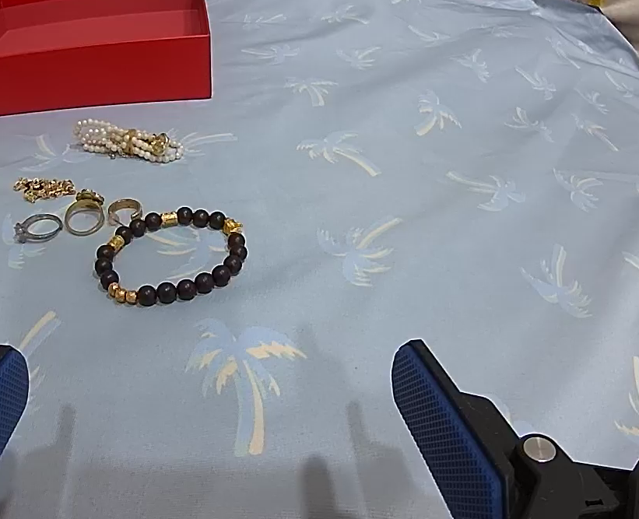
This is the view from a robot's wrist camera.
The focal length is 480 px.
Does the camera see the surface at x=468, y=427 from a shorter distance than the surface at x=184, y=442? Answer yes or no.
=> yes
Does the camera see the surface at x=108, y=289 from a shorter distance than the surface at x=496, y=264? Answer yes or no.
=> yes
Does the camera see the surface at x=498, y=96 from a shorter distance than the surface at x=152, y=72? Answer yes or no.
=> no
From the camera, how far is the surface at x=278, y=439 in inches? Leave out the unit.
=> 6.0
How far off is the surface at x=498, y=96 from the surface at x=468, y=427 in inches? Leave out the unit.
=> 14.2
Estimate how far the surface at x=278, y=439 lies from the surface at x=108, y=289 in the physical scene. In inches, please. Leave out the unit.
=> 3.8
